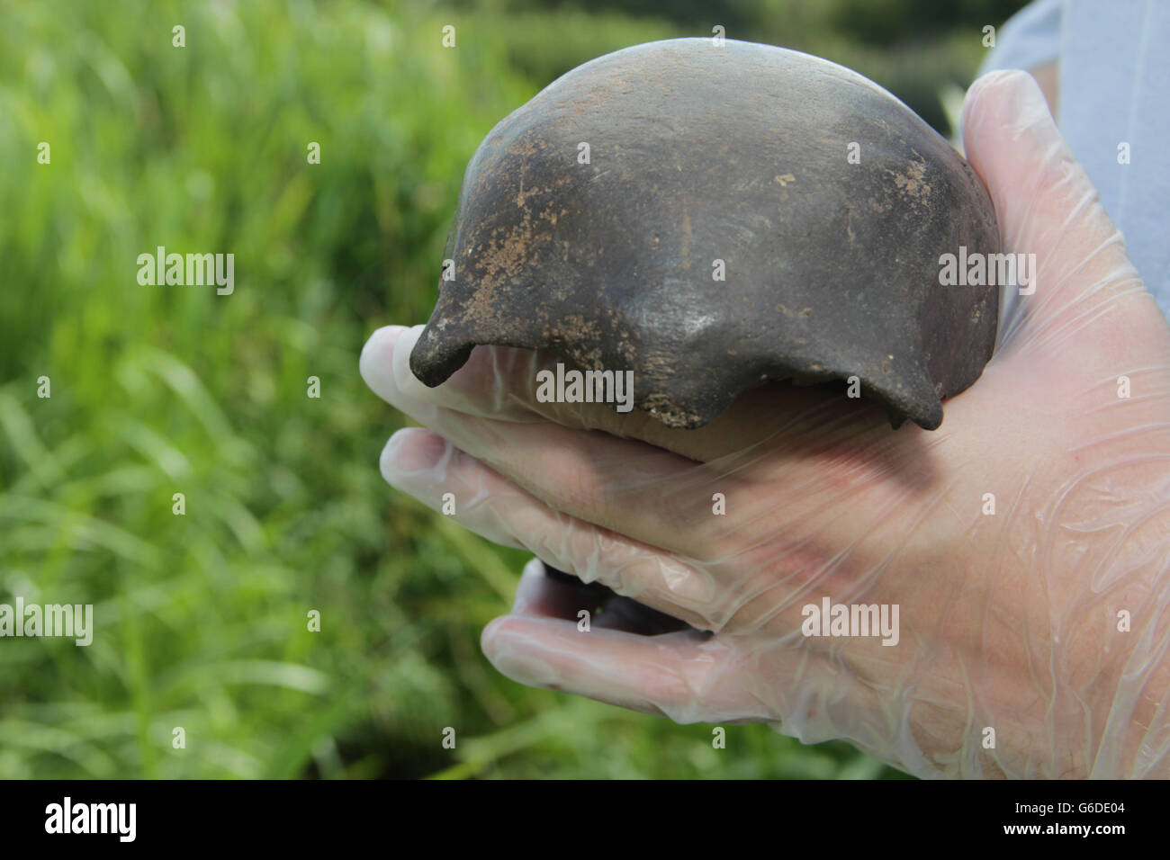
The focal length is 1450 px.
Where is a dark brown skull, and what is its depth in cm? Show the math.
Location: (729, 212)
Opposite edges: (457, 217), (995, 249)
Size in pixels = sqrt((995 - 457)**2 + (249 - 217)**2) = 539 px
Actual size ~ 12.3 cm
Depth = focal length * actual size / size in pixels = 1450 * 12.3 / 539 = 33.1 cm
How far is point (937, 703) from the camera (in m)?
0.400
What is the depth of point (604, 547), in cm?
41.6
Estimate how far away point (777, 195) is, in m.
0.325
